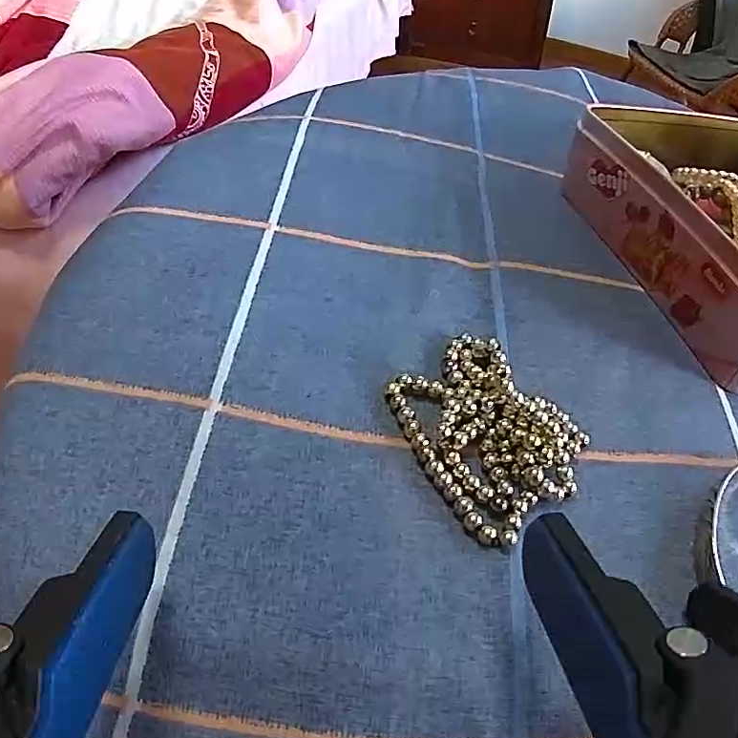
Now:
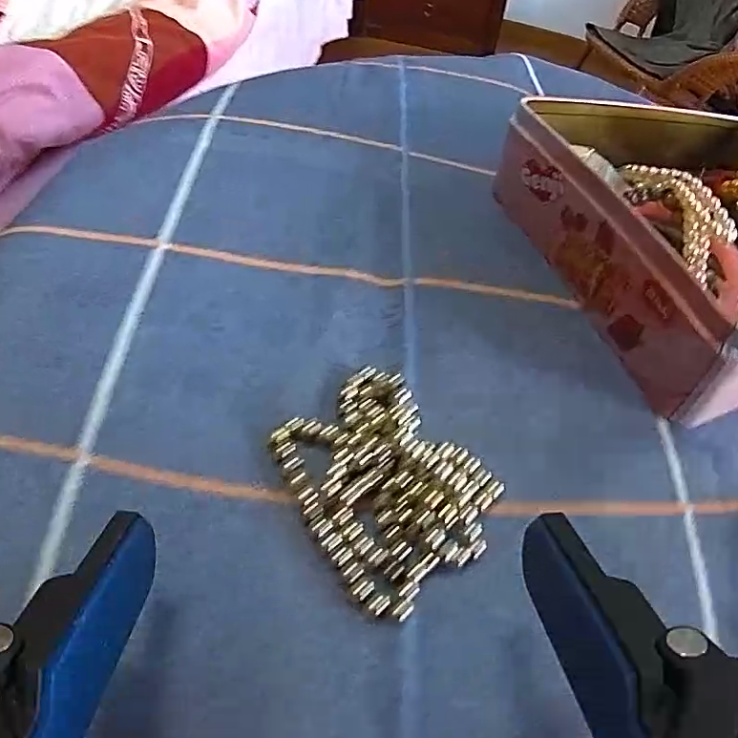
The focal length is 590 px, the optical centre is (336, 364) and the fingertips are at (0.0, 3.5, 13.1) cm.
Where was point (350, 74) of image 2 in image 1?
[425, 84]
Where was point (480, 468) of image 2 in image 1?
[568, 421]
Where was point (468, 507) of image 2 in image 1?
[561, 451]
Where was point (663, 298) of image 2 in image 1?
[719, 276]
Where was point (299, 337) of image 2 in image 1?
[400, 309]
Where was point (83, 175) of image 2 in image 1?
[185, 165]
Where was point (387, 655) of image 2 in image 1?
[498, 578]
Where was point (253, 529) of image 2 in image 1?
[372, 469]
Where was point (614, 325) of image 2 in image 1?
[675, 304]
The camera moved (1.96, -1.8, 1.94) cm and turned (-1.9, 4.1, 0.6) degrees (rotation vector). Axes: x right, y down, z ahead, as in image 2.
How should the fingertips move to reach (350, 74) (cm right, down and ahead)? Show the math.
Same point in image 1: (425, 84)
Lens distortion: too large to triangulate
Estimated depth ≈ 29.7 cm
Right of the camera ≈ 0.8 cm
Down from the camera ≈ -16.0 cm
From the fingertips = (right, down, depth) - fingertips = (0.8, -16.0, 29.7) - (0.0, 3.5, 13.1) = (0.8, -19.5, 16.6) cm
Would the fingertips close on that exact spot? no
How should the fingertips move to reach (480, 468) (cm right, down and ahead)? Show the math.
Same point in image 1: (568, 421)
Lens distortion: small
Corrected for the turn = (568, 421) rotated by (1.9, -4.1, -0.6) degrees = (520, 398)
Disparity in y = 398 - 468 = -70 px
Pixels from centre = 398 - 364 = 34 px
Depth = (focal length · move down - pixels from centre · move ahead) / disparity = (590 · (-1.8) - 34 · 1.94) / (-70) = (-1062 - 65.96) / (-70) = -1127.96 / (-70) = 16.1 cm
Right of the camera = (x - centre x) · depth / focal length = (480 - 336) · 16.1 / 590 = 3.9 cm
Down from the camera = (y - centre y) · depth / focal length = (468 - 364) · 16.1 / 590 = 2.8 cm
From the fingertips = (right, down, depth) - fingertips = (3.9, 2.8, 16.1) - (0.0, 3.5, 13.1) = (3.9, -0.7, 3.0) cm
Would the fingertips close on that exact spot? no
